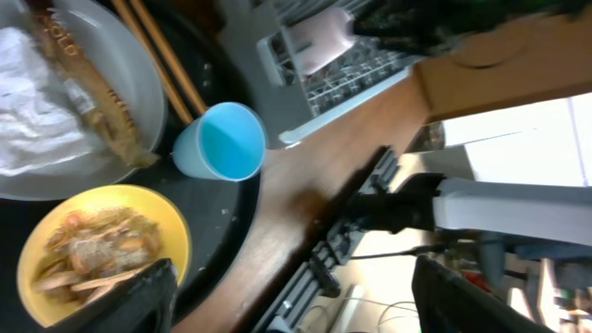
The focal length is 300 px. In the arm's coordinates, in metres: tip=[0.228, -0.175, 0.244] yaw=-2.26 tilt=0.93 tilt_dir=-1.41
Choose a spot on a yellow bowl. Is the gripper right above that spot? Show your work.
Yellow bowl: pixel (116, 195)
Where the gripper would land: (117, 239)
Offset right in the image ≈ -0.008 m
Offset up in the image ≈ 0.039 m
Image right, in the arm's axes = (cos(yaw), sin(yaw)) = (cos(-2.26), sin(-2.26)) = (-0.636, -0.772)
Image up, in the arm's axes = (-sin(yaw), cos(yaw)) = (0.772, -0.636)
Move = offset right · image right + offset up · image up = -0.008 · (-0.636, -0.772) + 0.039 · (0.772, -0.636) = (0.035, -0.019) m
New position = tip + move = (0.228, -0.175) + (0.035, -0.019) = (0.263, -0.194) m
Length of the move = √(0.035² + (-0.019)²) = 0.040 m
Lined up (within 0.02 m)? 0.040 ≥ 0.02, so no
